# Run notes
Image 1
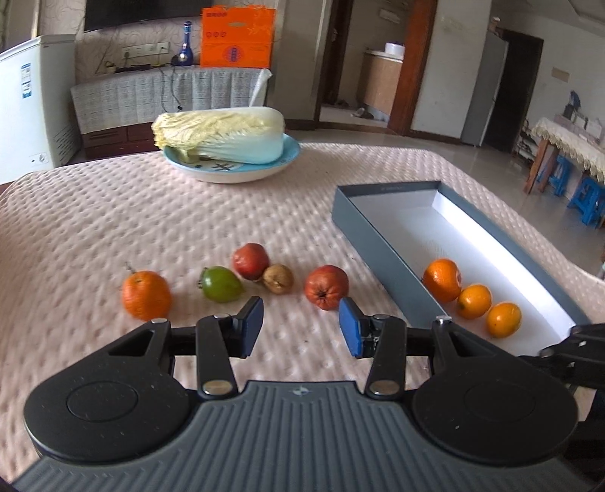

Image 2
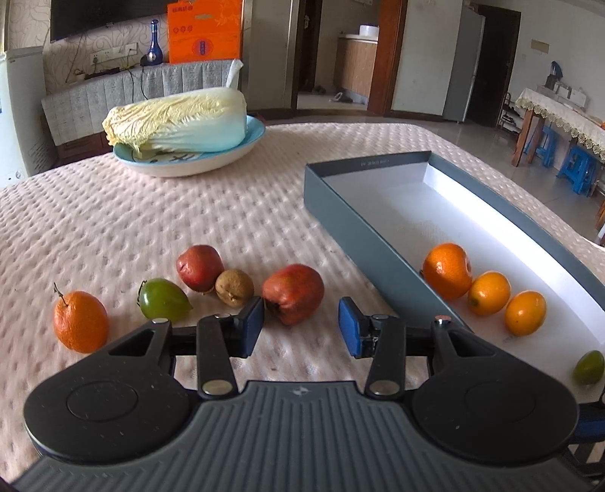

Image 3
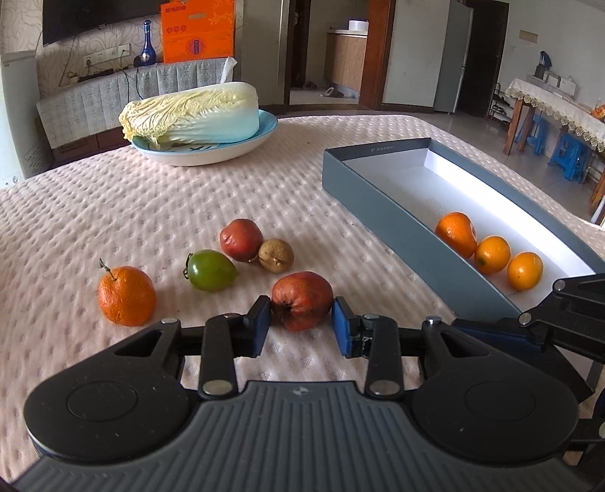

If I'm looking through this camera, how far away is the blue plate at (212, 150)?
Measured from the camera, the blue plate at (212, 150) is 11.1 inches away.
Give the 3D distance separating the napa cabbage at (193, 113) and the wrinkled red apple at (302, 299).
The actual distance between the napa cabbage at (193, 113) and the wrinkled red apple at (302, 299) is close to 11.2 inches.
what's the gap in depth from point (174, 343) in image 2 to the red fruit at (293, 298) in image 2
The additional distance from the camera to the red fruit at (293, 298) in image 2, beyond point (174, 343) in image 2, is 2.5 inches.
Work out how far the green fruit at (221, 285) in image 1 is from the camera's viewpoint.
From the lens, the green fruit at (221, 285) in image 1 is about 7.9 inches away.
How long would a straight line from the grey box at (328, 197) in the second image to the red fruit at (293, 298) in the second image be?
The direct distance between the grey box at (328, 197) in the second image and the red fruit at (293, 298) in the second image works out to 3.8 inches.
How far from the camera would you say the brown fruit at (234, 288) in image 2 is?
The camera sees the brown fruit at (234, 288) in image 2 at a depth of 6.3 inches.
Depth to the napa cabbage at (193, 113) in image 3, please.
In camera coordinates, the napa cabbage at (193, 113) in image 3 has a depth of 12.1 inches.
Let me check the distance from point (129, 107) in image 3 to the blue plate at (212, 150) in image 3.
The distance of point (129, 107) in image 3 from the blue plate at (212, 150) in image 3 is about 6.2 inches.
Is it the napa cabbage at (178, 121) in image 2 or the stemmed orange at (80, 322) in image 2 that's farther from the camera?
Of the pair the napa cabbage at (178, 121) in image 2 and the stemmed orange at (80, 322) in image 2, the one farther out is the napa cabbage.
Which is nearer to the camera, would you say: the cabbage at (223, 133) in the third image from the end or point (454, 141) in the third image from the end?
From the camera's viewpoint, the closer of the cabbage at (223, 133) in the third image from the end and point (454, 141) in the third image from the end is the cabbage at (223, 133) in the third image from the end.
